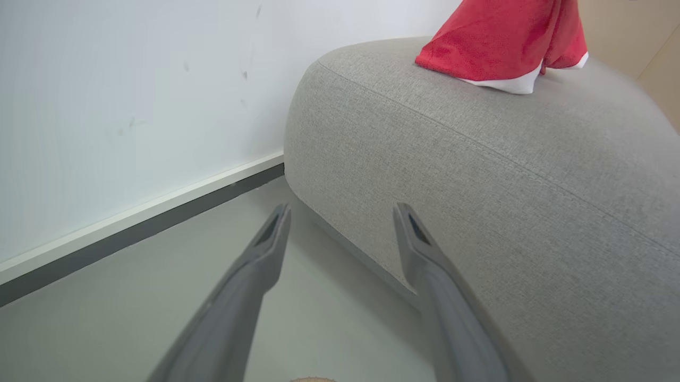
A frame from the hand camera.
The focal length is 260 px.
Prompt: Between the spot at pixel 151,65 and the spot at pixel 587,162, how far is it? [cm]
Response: 50.2 cm

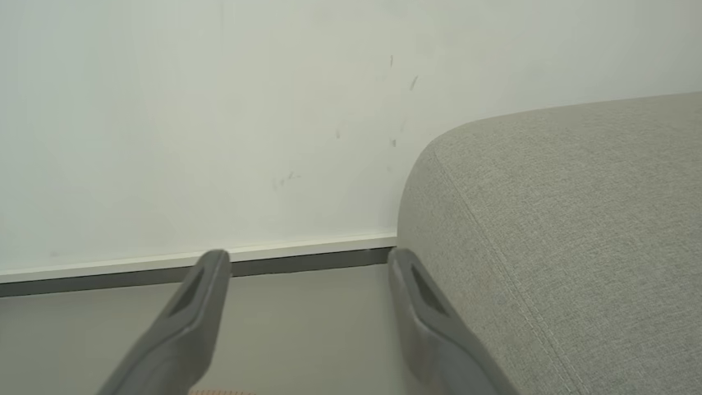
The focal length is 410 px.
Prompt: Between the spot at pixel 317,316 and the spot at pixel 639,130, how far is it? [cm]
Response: 51.9 cm

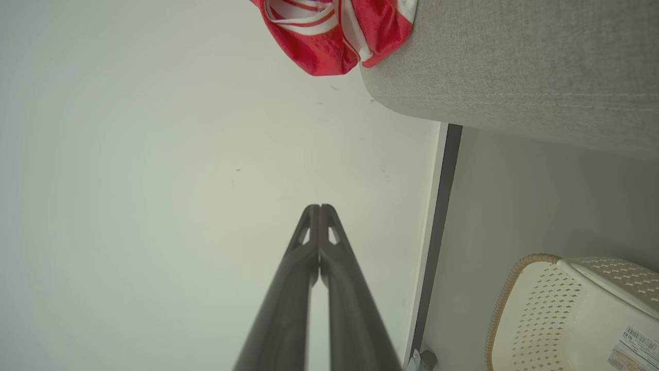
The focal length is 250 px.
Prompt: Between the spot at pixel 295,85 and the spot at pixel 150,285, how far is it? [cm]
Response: 70.5 cm

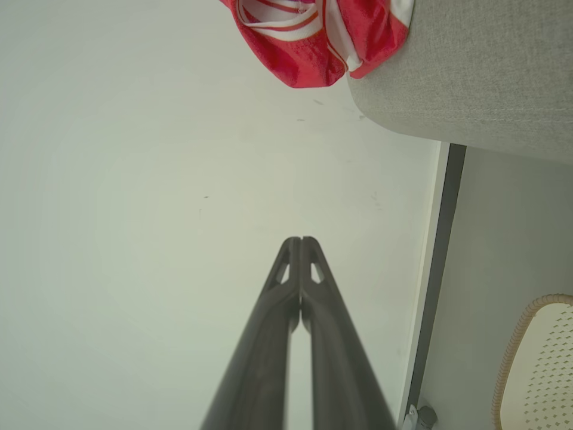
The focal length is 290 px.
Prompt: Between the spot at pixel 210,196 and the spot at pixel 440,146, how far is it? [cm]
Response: 51.0 cm

